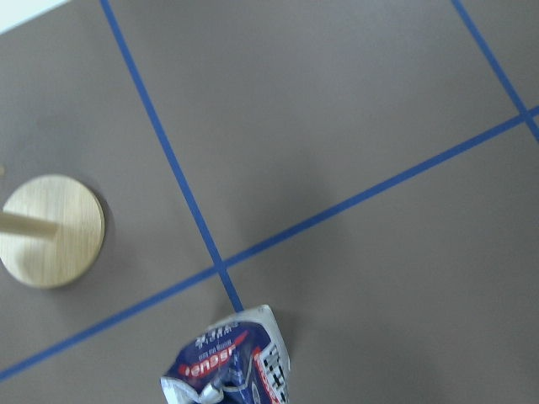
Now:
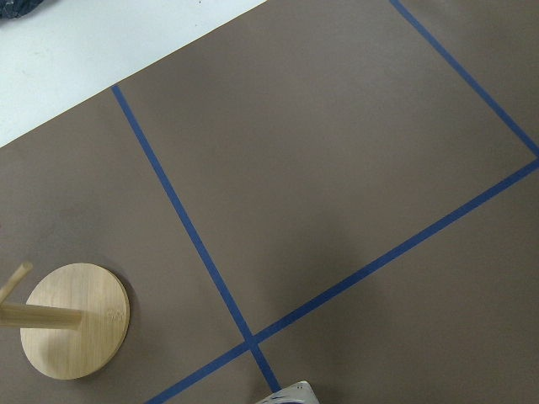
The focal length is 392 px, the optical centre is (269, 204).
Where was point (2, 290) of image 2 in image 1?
out of view
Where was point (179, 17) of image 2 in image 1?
hidden
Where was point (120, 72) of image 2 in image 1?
hidden
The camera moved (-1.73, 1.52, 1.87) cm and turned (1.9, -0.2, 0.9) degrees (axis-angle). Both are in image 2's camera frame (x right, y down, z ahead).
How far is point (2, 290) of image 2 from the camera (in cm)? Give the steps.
Same point in image 1: out of view, so can't triangulate
Depth: about 30.9 cm
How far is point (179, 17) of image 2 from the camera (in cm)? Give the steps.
Same point in image 1: hidden, so can't triangulate
Depth: about 70.9 cm
